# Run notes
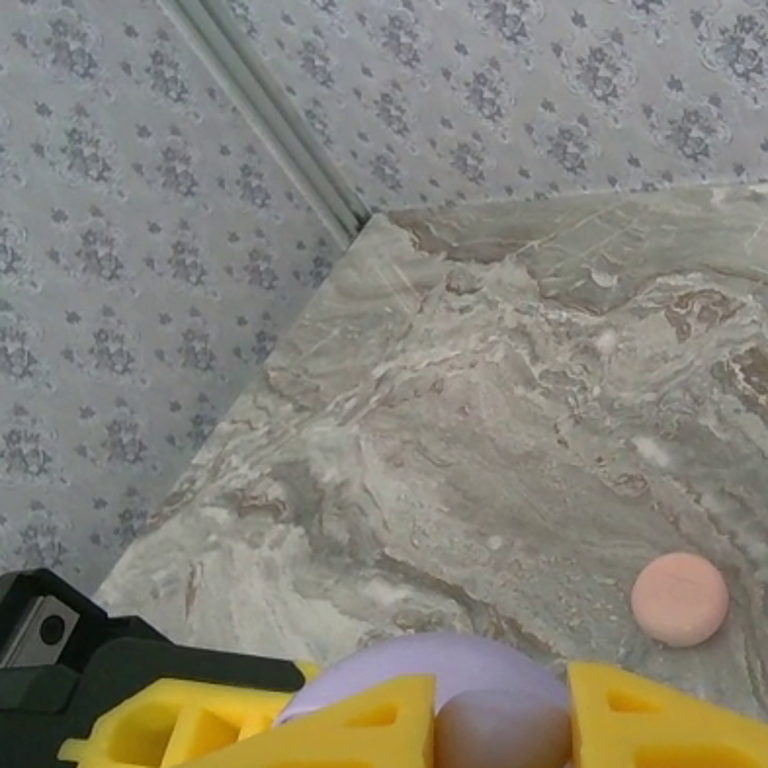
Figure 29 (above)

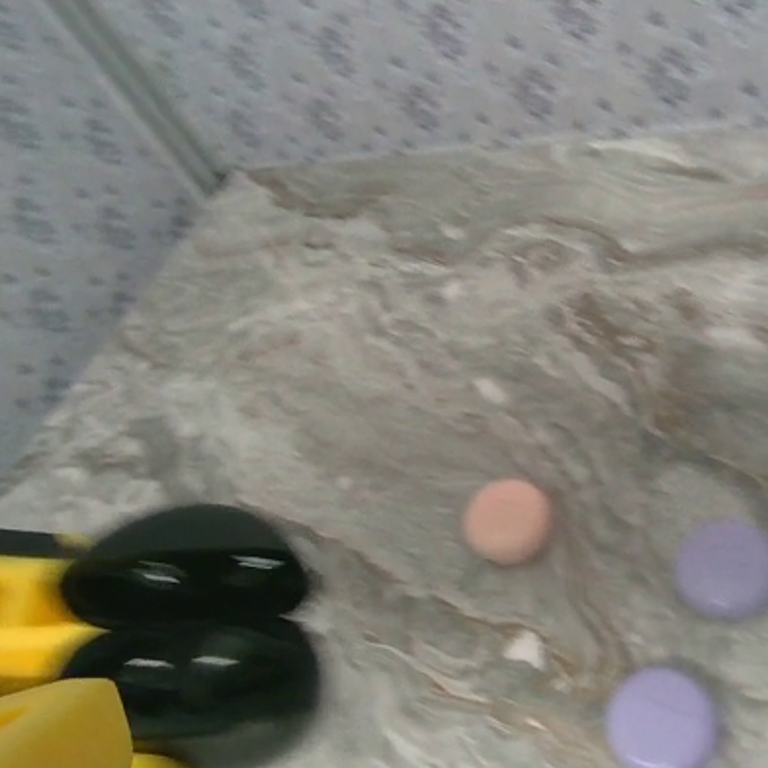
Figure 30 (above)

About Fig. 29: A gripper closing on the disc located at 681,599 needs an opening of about five centimetres.
